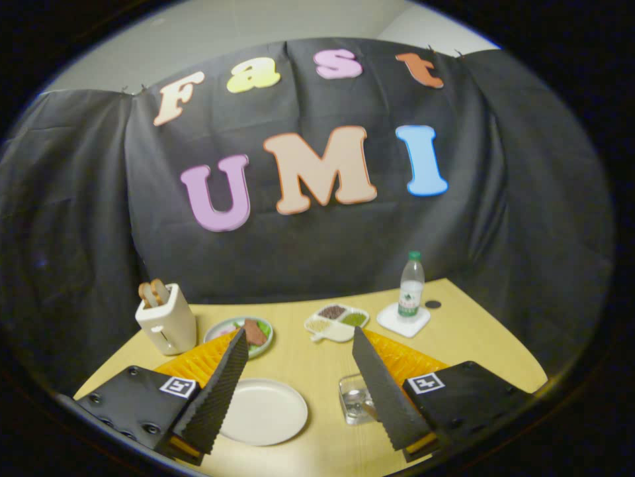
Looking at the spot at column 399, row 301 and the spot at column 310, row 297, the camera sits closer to the spot at column 399, row 301.
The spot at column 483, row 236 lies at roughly 73.3 centimetres from the camera.
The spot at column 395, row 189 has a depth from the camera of 72.4 centimetres.
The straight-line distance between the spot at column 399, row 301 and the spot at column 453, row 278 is 45.9 centimetres.
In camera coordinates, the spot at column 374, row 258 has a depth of 78.6 centimetres.
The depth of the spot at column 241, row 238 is 76.6 centimetres.
